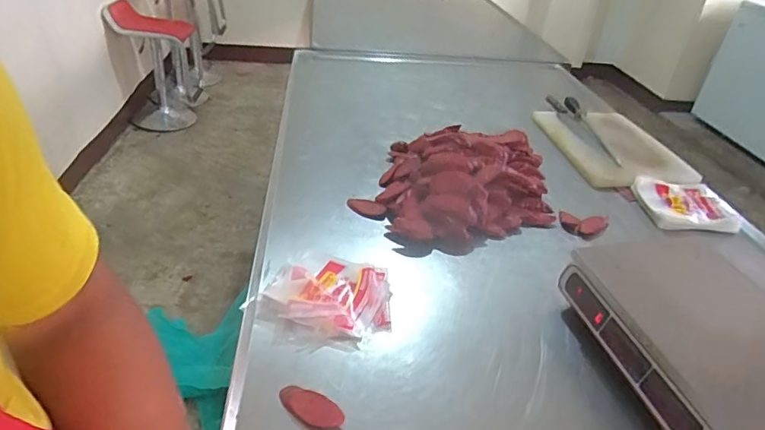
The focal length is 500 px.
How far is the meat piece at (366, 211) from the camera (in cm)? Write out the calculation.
Edge pixels: (346, 201), (386, 215)
Actual span ≈ 9.0 cm
Span in the image = sqrt((386 - 346)^2 + (215 - 201)^2) = 42 px
Depth = focal length * actual span / span in the image = 500 * 9.0 / 42 = 107.1 cm
